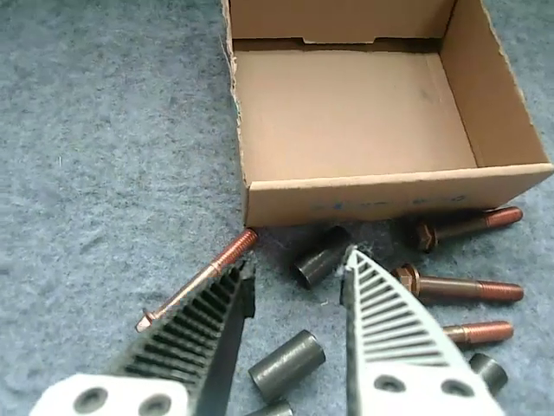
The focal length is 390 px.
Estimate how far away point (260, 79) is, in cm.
25.5
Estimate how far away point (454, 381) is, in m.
0.08
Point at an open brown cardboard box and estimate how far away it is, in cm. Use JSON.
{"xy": [381, 194], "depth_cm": 19.1}
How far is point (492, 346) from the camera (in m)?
0.21
